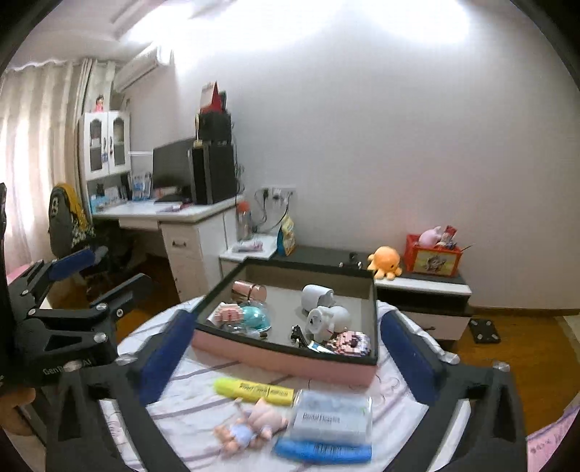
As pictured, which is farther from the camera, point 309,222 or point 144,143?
point 144,143

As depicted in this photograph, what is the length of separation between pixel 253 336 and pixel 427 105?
1441 millimetres

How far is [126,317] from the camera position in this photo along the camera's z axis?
1346 millimetres

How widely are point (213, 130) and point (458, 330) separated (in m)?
1.85

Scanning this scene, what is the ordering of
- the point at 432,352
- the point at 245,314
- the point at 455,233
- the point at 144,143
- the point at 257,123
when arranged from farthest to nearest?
the point at 144,143
the point at 257,123
the point at 455,233
the point at 245,314
the point at 432,352

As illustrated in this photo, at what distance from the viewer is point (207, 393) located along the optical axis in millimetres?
239

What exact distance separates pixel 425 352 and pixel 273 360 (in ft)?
0.79

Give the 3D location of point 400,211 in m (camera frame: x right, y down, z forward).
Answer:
(0.697, -0.226, 1.216)

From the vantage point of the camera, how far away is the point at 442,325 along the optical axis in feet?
3.14

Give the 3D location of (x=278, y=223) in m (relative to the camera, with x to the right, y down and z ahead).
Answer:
(-0.048, -0.173, 1.503)

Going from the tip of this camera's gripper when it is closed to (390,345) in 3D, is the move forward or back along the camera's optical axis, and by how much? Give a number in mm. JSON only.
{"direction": "back", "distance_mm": 38}

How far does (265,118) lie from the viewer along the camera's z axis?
1.28 meters

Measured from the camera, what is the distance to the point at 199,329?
29.5 cm

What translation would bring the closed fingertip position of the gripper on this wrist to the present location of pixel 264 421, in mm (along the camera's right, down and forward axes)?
(-23, 144, 53)

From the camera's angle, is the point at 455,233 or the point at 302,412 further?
the point at 455,233

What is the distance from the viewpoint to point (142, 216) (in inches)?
47.64

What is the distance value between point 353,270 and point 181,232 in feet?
3.29

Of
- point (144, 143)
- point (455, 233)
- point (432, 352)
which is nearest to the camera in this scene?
point (432, 352)

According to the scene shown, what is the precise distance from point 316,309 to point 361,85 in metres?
1.32

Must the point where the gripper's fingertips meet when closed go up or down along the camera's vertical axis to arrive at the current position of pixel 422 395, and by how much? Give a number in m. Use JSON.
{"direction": "down", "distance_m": 0.019}

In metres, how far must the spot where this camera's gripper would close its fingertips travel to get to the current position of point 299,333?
0.23

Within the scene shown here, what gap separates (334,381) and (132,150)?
2598 mm

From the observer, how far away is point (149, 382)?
0.06m

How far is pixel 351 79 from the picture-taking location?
1.01 meters

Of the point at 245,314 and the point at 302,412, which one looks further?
the point at 245,314

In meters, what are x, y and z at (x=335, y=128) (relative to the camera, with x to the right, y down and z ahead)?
(0.298, -0.712, 1.169)

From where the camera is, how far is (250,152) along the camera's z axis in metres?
1.40
